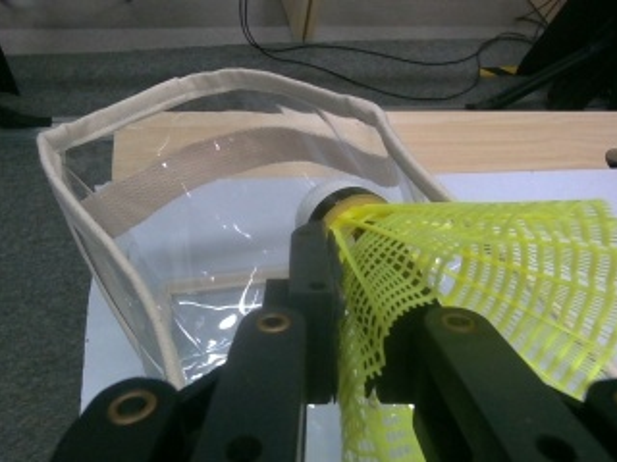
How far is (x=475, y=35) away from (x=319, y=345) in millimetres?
1997

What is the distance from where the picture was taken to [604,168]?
0.47 m

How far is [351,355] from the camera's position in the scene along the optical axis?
8.3 cm

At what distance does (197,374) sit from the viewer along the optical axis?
0.897 feet

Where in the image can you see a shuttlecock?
(492, 280)

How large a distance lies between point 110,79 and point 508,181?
4.238 ft

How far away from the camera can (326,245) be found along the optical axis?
100mm

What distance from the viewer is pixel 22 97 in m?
1.23

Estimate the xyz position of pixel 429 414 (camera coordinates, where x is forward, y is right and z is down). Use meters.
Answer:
(0.069, 0.020, 0.030)

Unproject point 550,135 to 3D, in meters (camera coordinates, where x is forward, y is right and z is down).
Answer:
(0.486, 0.280, -0.110)

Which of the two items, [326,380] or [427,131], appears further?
[427,131]

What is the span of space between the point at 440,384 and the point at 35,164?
132.6 cm

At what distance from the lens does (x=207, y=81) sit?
0.21 meters

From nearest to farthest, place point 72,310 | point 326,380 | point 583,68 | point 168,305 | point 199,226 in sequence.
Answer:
point 326,380, point 168,305, point 199,226, point 72,310, point 583,68

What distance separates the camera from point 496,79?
1633 mm

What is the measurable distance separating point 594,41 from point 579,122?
1108 millimetres

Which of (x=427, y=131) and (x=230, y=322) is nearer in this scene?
(x=230, y=322)

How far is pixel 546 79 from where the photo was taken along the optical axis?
55.95 inches
